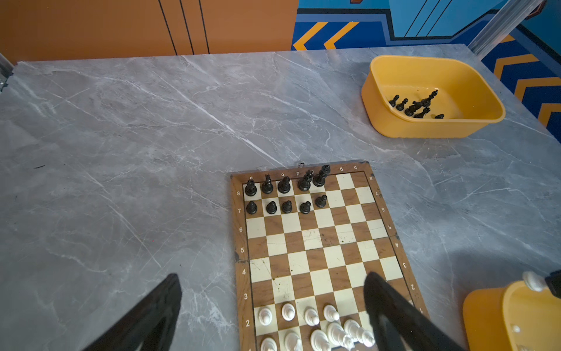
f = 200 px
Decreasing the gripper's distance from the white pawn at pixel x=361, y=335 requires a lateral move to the right.
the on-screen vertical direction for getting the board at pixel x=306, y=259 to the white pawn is down
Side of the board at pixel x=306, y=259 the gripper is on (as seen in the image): left
